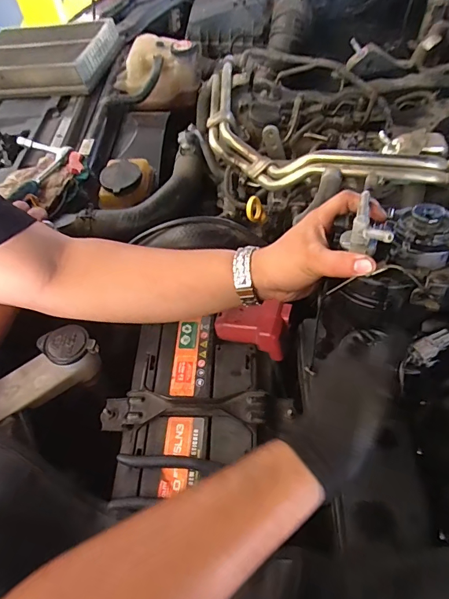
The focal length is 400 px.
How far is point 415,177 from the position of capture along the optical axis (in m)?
0.529

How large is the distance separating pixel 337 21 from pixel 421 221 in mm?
1267

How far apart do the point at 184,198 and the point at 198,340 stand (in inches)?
10.00

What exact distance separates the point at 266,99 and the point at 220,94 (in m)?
0.092

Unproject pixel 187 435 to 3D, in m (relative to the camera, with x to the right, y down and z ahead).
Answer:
(-0.040, 0.148, 0.438)

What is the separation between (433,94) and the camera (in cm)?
69.8

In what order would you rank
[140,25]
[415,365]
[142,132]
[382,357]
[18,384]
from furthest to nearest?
[140,25], [142,132], [18,384], [415,365], [382,357]

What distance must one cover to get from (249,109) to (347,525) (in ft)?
2.107

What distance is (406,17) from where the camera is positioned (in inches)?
47.97

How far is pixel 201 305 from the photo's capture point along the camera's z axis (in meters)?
0.442

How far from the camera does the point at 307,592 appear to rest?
12.38 inches

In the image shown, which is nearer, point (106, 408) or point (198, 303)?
point (198, 303)

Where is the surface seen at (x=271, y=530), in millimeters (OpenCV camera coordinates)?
(33, 161, 283)

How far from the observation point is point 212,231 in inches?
21.48

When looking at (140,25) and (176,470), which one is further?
(140,25)

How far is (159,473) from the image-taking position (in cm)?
41.7

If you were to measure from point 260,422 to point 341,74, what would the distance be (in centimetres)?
67.1

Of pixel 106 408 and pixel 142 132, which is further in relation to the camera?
pixel 142 132

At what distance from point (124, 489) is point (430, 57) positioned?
125.6 centimetres

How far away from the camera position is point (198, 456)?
0.424 metres

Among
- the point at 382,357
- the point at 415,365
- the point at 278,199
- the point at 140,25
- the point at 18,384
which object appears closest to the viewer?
the point at 382,357

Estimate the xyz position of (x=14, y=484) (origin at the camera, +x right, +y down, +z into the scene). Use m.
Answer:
(-0.199, 0.175, 0.382)

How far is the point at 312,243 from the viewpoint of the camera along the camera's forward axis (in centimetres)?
38.8
